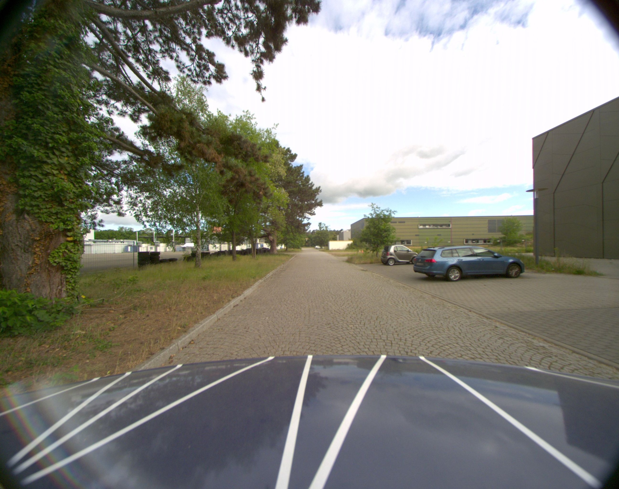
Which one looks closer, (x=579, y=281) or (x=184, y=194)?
(x=579, y=281)

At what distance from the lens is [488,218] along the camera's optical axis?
236 feet

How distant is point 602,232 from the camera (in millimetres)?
13998

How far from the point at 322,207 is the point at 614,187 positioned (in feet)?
86.8

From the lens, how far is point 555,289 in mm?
7361

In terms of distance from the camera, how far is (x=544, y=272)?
34.2 feet

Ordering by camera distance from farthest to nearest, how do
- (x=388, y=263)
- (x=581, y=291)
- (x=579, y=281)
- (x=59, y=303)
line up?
(x=388, y=263), (x=579, y=281), (x=581, y=291), (x=59, y=303)

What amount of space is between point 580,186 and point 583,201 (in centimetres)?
106

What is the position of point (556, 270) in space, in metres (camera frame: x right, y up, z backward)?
(11.50, -1.10, -10.17)

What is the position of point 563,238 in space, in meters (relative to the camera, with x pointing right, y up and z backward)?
(18.69, 0.65, -16.06)

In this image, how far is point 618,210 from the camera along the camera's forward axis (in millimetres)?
13229

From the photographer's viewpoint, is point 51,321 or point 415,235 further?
point 415,235

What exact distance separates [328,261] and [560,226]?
18116 millimetres

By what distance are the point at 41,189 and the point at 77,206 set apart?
0.44 metres

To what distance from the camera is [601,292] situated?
6734 mm

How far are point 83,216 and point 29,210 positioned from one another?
0.58 metres

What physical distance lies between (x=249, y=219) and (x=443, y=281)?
15.2 metres

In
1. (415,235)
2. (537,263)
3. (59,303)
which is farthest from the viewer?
(415,235)

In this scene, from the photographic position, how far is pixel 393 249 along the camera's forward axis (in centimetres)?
1661

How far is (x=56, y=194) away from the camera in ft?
11.0

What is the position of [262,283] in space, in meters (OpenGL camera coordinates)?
(-2.20, -1.64, -9.85)

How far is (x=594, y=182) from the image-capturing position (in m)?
14.3

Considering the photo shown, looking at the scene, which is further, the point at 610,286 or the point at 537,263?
the point at 537,263
